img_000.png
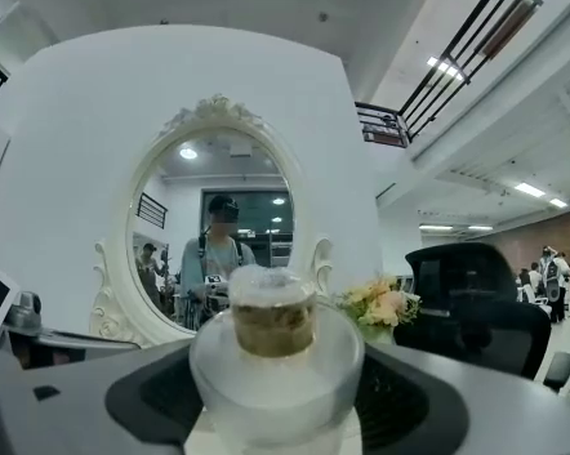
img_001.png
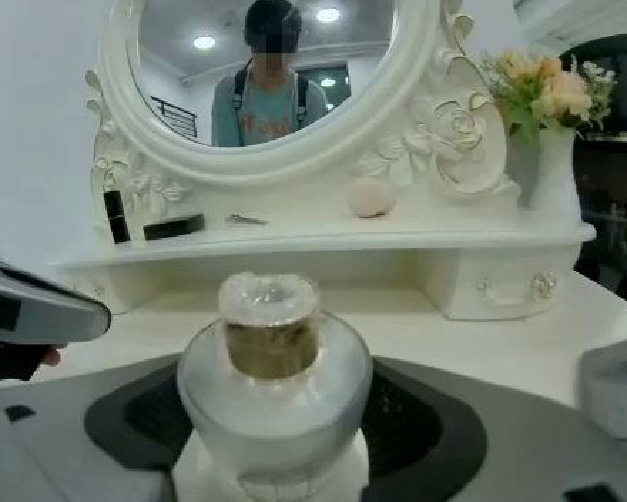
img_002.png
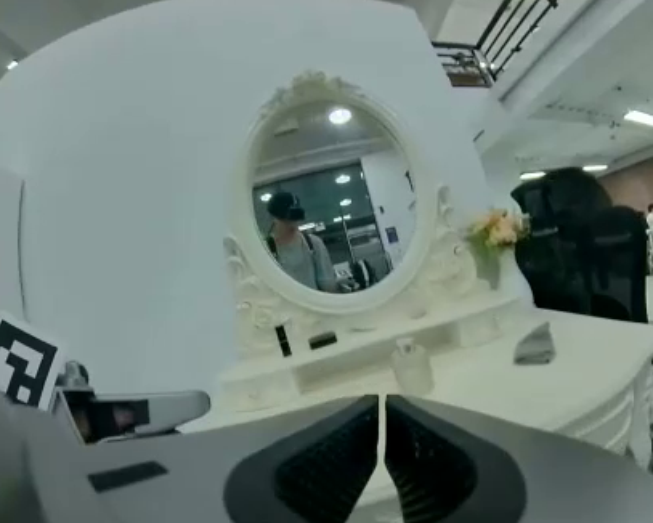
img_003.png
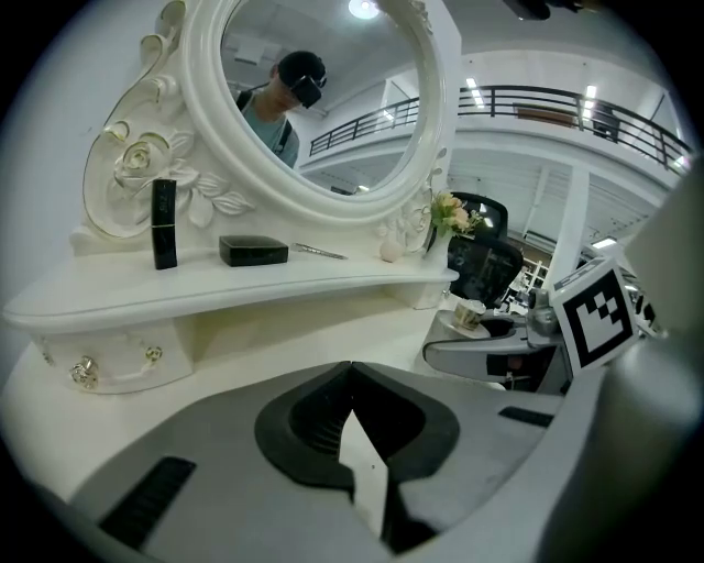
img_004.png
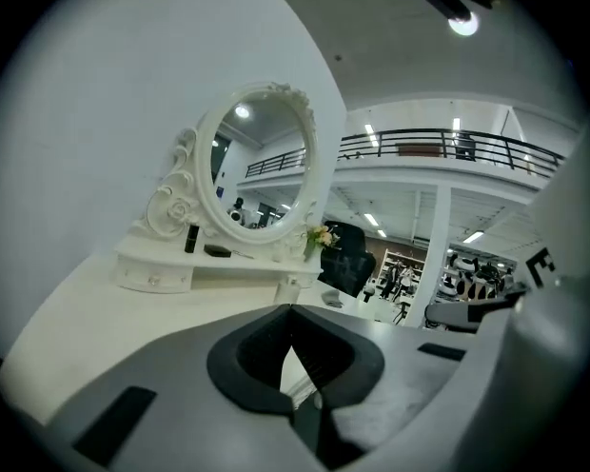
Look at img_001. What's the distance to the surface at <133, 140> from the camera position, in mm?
Approx. 229 mm
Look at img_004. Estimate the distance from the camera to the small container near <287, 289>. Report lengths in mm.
Approx. 384 mm
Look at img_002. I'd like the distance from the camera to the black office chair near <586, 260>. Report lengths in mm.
Approx. 434 mm
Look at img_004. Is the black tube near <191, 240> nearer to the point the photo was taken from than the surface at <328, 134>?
Yes
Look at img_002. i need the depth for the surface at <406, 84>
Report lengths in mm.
Approx. 661 mm
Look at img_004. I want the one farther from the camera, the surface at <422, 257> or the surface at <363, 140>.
The surface at <422, 257>
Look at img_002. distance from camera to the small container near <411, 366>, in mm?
Approx. 365 mm
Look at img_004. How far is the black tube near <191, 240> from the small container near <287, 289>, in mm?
Approx. 286 mm
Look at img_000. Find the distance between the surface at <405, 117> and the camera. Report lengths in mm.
Approx. 2736 mm
